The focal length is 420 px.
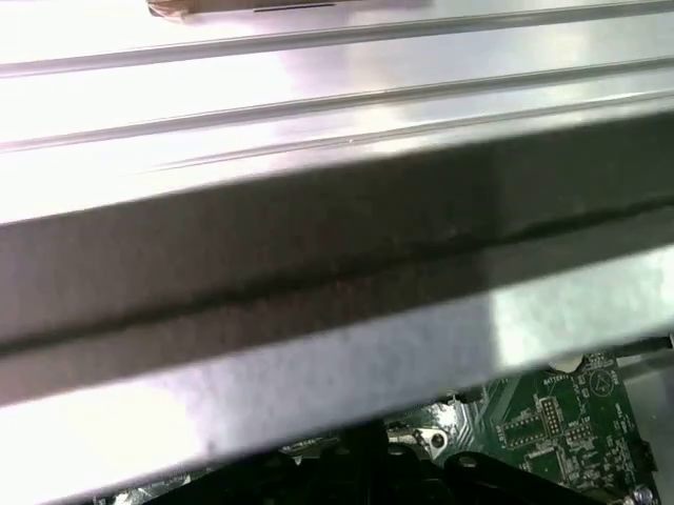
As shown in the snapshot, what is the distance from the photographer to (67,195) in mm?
189

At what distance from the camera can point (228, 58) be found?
21.4cm

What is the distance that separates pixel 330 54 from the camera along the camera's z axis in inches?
8.79

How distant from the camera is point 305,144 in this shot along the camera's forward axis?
0.209 m

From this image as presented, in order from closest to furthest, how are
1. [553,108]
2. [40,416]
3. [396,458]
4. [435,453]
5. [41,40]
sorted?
1. [40,416]
2. [396,458]
3. [435,453]
4. [41,40]
5. [553,108]

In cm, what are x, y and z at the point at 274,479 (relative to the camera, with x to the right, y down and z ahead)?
(-1.2, 4.4, 8.3)

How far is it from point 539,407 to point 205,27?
0.246m

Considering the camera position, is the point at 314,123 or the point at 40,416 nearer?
the point at 40,416

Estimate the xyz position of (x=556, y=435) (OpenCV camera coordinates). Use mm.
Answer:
(99, 80, 185)

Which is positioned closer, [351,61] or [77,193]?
[77,193]

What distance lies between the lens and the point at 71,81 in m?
0.199

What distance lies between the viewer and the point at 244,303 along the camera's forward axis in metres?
0.028

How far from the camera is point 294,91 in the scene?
21.6 cm

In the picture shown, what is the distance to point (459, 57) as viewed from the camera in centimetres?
23.5

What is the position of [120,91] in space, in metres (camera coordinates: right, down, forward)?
(-0.105, -0.081, 0.202)

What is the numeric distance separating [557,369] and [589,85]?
0.547 feet

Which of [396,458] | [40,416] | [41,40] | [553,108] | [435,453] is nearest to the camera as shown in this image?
[40,416]

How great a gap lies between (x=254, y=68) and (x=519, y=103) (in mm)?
146

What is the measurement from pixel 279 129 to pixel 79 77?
0.325ft

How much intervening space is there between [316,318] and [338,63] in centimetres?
22.2

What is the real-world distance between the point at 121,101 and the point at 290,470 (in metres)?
0.191

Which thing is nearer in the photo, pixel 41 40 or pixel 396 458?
pixel 396 458

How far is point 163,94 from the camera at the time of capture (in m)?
0.205
